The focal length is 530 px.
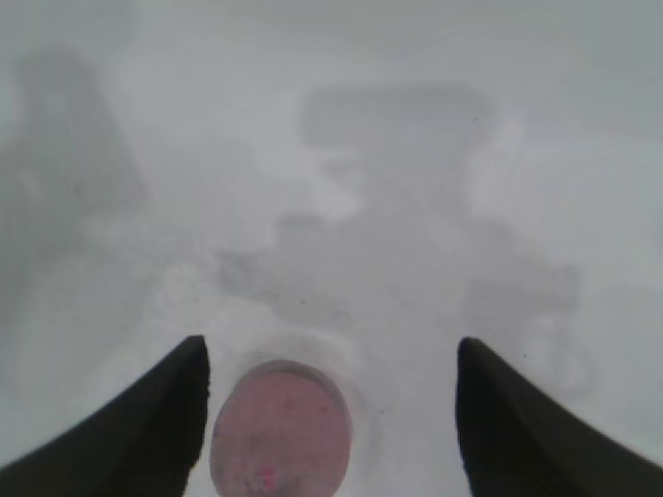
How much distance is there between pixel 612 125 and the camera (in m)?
0.23

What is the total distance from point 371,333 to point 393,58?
4.87 inches

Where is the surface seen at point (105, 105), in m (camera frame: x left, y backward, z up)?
(0.106, -0.248, 0.061)

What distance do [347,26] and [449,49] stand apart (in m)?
0.04

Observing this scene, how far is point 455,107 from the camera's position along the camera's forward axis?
0.761ft

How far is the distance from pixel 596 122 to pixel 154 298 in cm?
21.3

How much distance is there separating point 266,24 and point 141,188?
0.10m

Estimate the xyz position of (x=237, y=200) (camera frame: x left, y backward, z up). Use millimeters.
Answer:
(45, -246, 17)

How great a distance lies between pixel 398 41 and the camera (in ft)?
0.76

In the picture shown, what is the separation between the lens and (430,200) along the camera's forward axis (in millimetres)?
237

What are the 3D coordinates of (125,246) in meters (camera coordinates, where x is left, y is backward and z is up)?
(0.099, -0.253, -0.004)

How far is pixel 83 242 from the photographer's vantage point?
255 mm

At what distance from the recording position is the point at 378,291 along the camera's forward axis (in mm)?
243

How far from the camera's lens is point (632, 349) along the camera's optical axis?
0.767 feet

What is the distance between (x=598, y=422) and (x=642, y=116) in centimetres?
13.4

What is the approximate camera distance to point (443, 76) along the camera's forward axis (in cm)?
23.1

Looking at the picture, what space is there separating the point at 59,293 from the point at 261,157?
119 millimetres

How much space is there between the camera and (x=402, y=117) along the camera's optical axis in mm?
235
